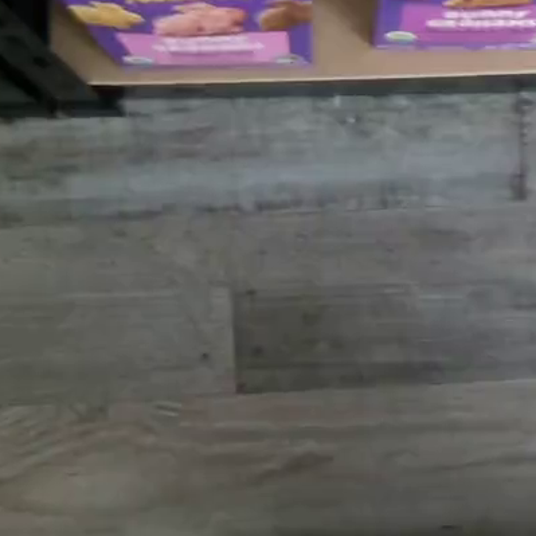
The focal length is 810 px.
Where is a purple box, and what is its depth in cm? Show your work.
Location: (160, 4)
Edges: (67, 6), (310, 6)
Size in the image = 310 − 67 = 243 px
Actual size ≈ 13.5 cm
Depth = focal length × actual size / size in the image = 810 × 13.5 / 243 = 45.0 cm
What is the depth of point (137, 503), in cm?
63.5
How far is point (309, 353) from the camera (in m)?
0.641
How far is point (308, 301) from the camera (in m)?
0.644
